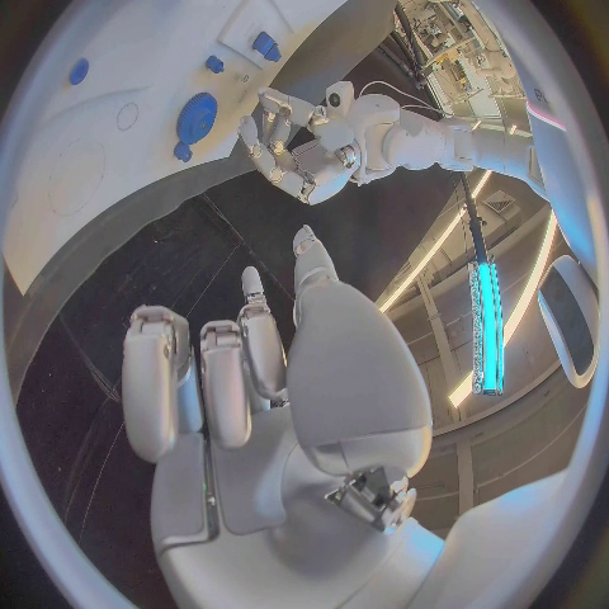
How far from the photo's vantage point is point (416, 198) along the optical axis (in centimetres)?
106.2

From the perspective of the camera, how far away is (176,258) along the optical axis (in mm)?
621

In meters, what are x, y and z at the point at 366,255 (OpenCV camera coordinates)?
(0.500, -0.291, 1.210)

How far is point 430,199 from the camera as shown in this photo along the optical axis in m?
1.081

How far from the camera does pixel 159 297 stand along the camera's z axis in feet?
1.935

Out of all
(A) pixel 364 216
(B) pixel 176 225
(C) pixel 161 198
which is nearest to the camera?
(C) pixel 161 198

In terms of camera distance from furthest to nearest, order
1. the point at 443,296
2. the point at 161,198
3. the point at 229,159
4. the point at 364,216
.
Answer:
the point at 443,296 > the point at 364,216 > the point at 229,159 > the point at 161,198

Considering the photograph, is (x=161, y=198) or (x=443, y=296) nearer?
(x=161, y=198)

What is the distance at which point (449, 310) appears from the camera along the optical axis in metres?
2.183

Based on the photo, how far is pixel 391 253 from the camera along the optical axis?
4.072 ft

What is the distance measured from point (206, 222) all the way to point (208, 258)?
0.453ft

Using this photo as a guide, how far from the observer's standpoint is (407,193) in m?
1.035

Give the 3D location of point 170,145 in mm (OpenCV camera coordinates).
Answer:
(-170, -168, 150)

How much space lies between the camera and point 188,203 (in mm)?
604

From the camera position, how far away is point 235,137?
27.7 centimetres

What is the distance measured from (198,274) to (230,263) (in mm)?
173

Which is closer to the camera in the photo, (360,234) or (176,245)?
(176,245)

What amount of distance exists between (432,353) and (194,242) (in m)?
3.097

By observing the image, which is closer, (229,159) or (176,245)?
(229,159)

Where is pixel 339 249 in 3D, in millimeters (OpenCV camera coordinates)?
(276, -303, 1141)

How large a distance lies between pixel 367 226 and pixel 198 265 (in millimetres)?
1068

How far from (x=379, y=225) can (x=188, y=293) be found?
125.1cm

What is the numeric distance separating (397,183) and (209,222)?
1223mm
